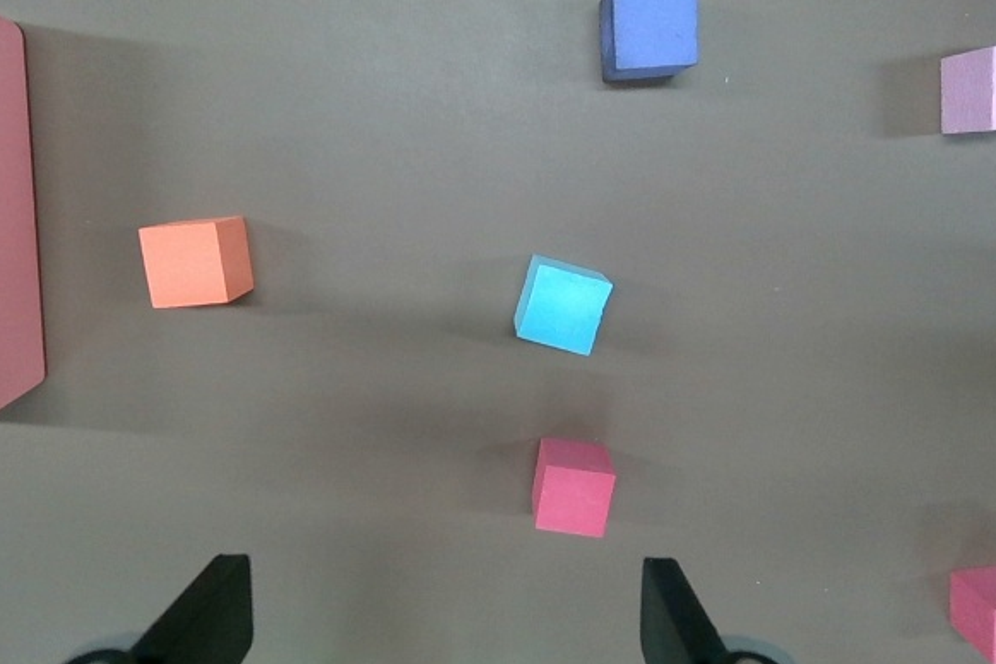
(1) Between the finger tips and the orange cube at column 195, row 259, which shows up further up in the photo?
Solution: The orange cube at column 195, row 259
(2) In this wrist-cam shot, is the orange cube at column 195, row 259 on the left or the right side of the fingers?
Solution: Left
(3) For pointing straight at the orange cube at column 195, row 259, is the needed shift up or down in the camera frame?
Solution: Up
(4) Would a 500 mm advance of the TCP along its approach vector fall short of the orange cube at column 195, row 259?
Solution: No
